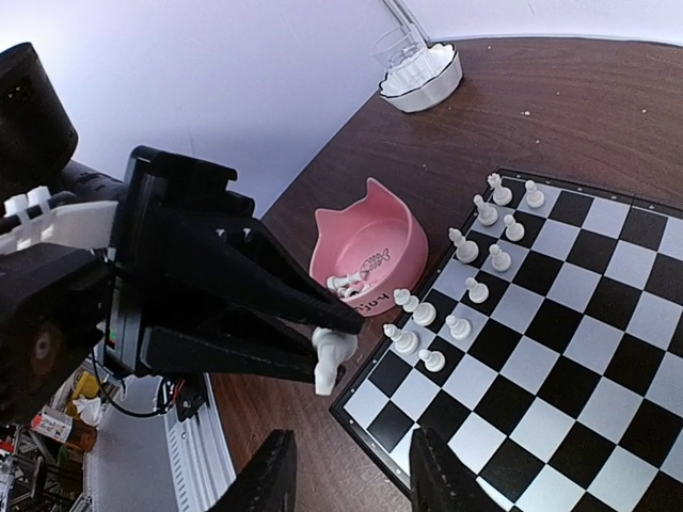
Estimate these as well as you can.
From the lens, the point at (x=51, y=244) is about 8.0 centimetres away.
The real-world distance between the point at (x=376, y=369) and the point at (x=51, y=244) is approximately 25.9 centimetres.
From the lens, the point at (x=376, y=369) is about 29.2 centimetres away.
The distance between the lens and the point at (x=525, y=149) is 33.7 centimetres.
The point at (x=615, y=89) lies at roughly 29.1 centimetres from the camera.
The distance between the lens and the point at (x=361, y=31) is 64.8 centimetres.
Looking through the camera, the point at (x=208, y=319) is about 14.4 centimetres away.
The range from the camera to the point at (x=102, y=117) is 50.7 centimetres.
